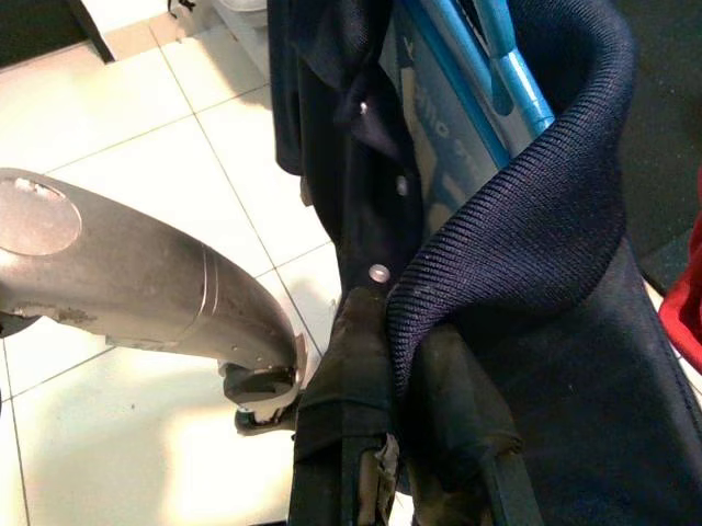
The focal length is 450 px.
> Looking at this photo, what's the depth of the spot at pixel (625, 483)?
11 cm or so.
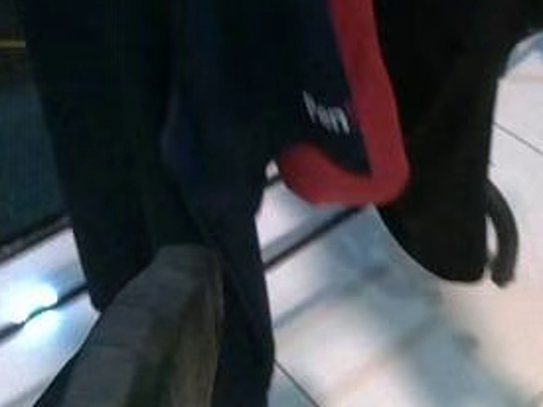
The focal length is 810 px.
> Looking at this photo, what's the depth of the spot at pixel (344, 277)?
106 cm or so.
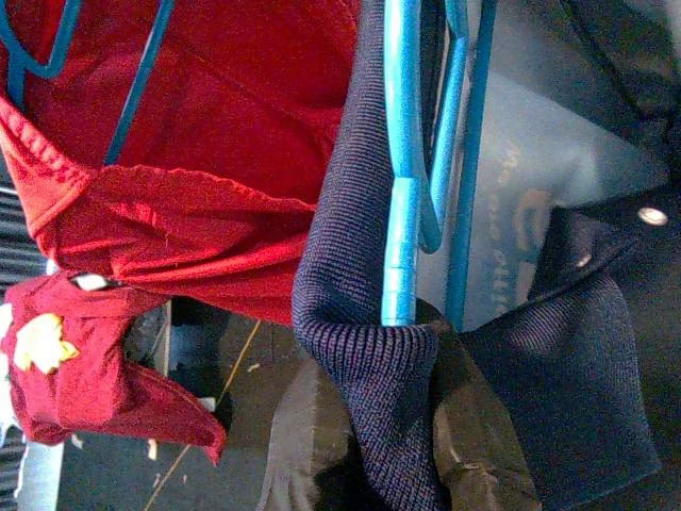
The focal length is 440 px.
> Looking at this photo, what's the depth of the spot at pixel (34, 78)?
27 cm or so.
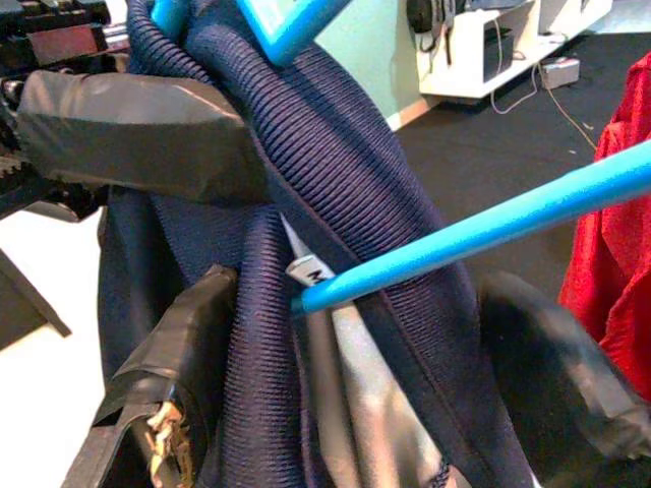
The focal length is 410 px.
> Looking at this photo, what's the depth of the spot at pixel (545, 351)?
7 cm or so.
